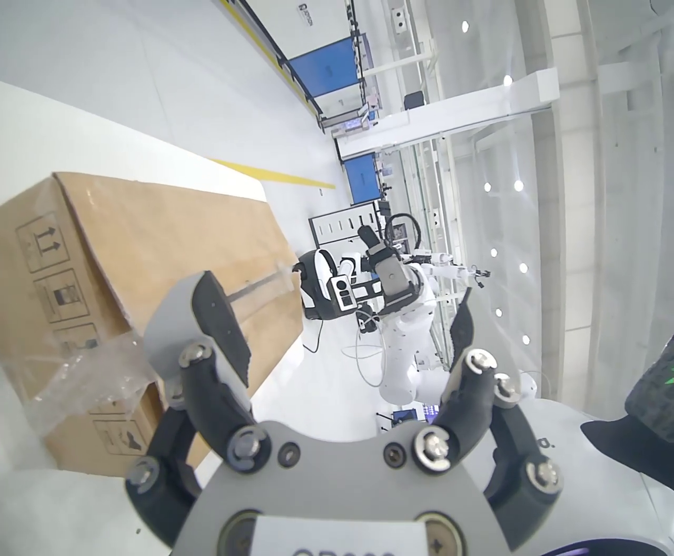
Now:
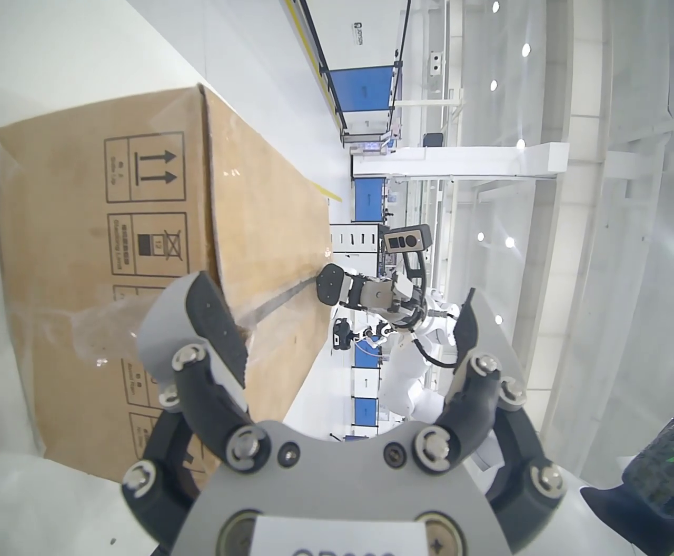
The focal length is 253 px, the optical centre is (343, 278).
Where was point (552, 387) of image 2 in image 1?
[591, 322]
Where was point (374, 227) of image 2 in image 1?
[370, 206]
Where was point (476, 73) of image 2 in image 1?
[444, 18]
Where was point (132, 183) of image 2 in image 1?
[39, 255]
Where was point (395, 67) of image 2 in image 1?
[356, 37]
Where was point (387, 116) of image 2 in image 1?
[360, 89]
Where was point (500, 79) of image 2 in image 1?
[470, 18]
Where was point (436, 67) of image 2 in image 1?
[401, 24]
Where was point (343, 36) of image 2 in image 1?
[292, 22]
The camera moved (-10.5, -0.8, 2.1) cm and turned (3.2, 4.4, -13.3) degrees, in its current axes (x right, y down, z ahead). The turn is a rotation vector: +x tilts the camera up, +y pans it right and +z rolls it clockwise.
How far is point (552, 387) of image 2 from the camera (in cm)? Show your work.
In image 1: (591, 322)
Lens distortion: too large to triangulate
Depth by eye ≈ 514.8 cm
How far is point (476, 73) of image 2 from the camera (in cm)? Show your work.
In image 1: (444, 18)
Lens distortion: too large to triangulate
Depth by eye ≈ 513.9 cm
